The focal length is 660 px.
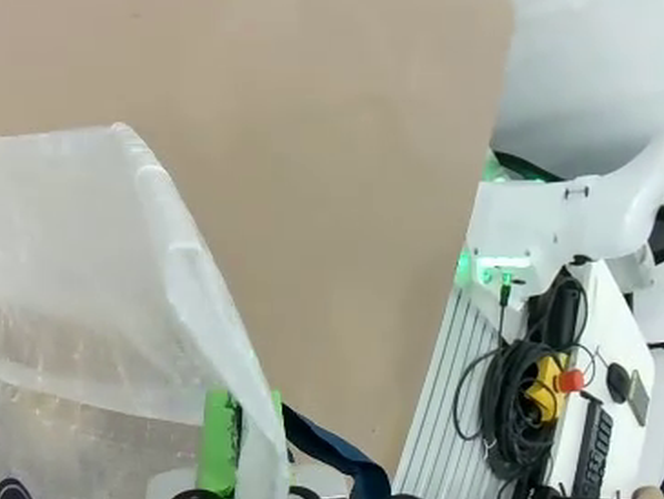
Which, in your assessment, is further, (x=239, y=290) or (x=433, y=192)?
(x=433, y=192)

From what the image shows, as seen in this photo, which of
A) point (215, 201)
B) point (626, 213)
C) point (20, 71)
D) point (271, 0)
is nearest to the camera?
point (20, 71)

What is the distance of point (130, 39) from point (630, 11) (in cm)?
120.0

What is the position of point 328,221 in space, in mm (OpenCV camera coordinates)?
(-3, -22, 504)

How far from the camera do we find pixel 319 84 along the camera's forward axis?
0.506m

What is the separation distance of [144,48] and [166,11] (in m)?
0.033

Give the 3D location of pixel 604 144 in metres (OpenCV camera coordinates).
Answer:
(0.731, -0.275, 1.647)

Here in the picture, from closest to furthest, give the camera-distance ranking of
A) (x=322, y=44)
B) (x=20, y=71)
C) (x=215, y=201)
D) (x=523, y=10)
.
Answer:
(x=20, y=71), (x=215, y=201), (x=322, y=44), (x=523, y=10)

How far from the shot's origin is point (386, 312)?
554 mm

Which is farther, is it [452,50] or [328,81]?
[452,50]

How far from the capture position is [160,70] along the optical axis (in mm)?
391

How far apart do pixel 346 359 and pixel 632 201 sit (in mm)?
443

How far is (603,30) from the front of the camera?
130.1 cm

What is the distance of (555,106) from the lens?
1571 millimetres

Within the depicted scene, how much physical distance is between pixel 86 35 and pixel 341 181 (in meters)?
0.236

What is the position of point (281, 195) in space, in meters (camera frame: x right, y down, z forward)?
(-0.036, -0.038, 0.466)

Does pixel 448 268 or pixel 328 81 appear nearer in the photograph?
pixel 328 81

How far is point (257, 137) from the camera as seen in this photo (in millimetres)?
452

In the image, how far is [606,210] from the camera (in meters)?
0.764

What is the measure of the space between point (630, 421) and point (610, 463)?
136 mm

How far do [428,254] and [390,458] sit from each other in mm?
190

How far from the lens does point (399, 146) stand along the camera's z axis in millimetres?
585

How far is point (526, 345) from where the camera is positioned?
0.968 metres
